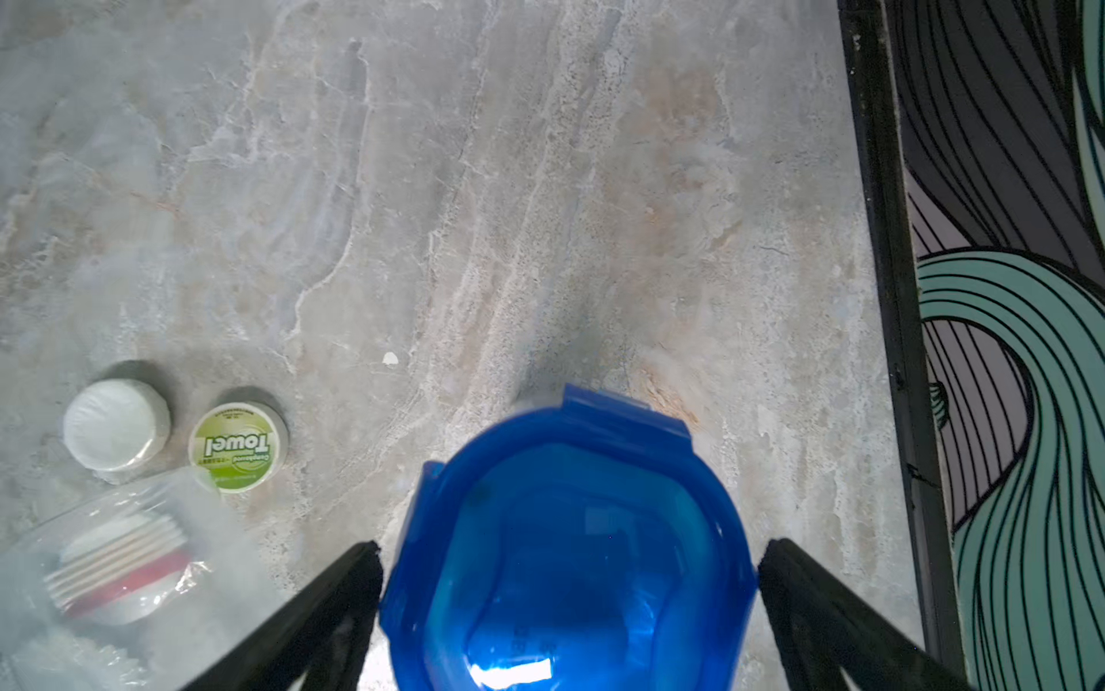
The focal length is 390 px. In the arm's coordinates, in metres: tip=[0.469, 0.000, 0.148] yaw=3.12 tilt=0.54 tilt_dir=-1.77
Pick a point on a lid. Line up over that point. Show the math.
Lid: pixel (573, 574)
Going straight down, the gripper lands at: (565, 562)
Error right in the picture ≈ 0.002 m
Error up in the picture ≈ -0.002 m
Picture right, in the arm's axes = (cos(yaw), sin(yaw)) = (cos(3.12), sin(3.12)) = (-1.000, 0.022)
Picture up, in the arm's axes = (-sin(yaw), cos(yaw)) = (-0.022, -1.000)
Move = error right · picture right + error up · picture up = 0.002 · (-1.000, 0.022) + (-0.002) · (-0.022, -1.000) = (-0.002, 0.002) m
Goal = tip + move = (0.469, 0.000) + (-0.002, 0.002) = (0.467, 0.002) m
Length of the move = √((-0.002)² + 0.002²) = 0.003 m
Lined up to begin with (within 0.02 m)? 0.003 < 0.02, so yes
